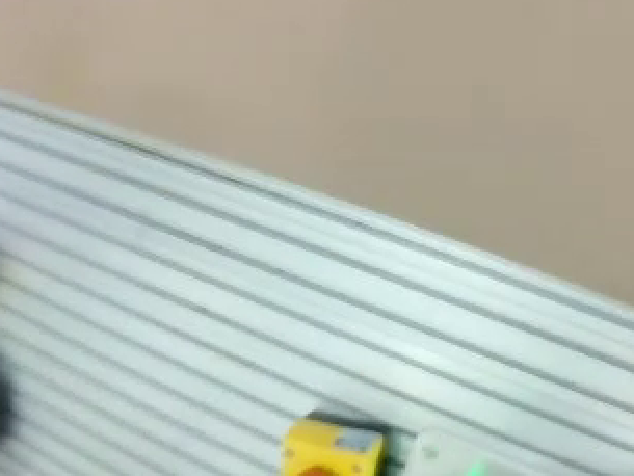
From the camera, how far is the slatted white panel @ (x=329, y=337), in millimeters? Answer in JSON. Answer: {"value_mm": 606}
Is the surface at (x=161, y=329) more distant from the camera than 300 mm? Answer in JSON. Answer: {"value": true}
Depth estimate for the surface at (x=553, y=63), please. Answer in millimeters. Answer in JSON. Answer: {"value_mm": 365}
